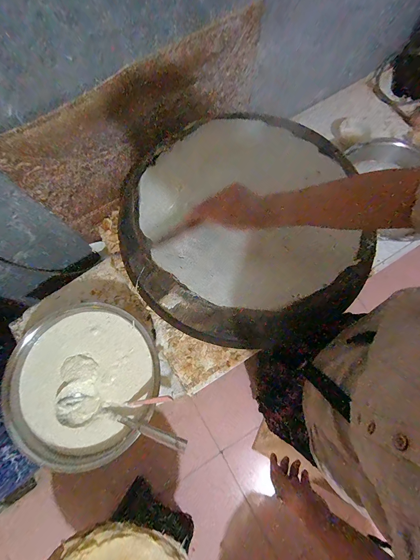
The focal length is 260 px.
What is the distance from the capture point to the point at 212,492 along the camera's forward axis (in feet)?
3.836

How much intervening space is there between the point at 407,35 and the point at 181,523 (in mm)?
1967

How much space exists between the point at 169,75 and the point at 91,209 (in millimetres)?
435

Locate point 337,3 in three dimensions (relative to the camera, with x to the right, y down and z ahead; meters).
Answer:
(0.323, -0.698, 0.659)

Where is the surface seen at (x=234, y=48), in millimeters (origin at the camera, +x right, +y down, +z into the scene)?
(58, -549, 619)

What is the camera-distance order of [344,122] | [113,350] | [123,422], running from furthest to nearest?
[344,122] > [113,350] > [123,422]

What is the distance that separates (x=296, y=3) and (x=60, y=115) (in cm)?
63.4

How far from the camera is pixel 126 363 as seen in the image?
697 mm

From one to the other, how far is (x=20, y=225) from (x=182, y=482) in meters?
1.248

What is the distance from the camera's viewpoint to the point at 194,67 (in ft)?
1.990

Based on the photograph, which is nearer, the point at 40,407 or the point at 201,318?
the point at 201,318

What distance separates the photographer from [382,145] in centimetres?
81.1

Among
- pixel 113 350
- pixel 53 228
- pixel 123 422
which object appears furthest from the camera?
pixel 53 228

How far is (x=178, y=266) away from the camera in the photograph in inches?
21.14

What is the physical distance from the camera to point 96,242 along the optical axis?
98.3cm

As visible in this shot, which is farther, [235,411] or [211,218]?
[235,411]

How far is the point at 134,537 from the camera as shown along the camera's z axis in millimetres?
732

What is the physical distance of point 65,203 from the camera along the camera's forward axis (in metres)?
0.744

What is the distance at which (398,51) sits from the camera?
2.796 feet

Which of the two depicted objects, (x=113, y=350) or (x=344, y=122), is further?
(x=344, y=122)

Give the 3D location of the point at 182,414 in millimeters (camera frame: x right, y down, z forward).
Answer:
(-135, 654, 1268)

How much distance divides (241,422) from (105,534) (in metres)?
0.688

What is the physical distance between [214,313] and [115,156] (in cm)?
49.6
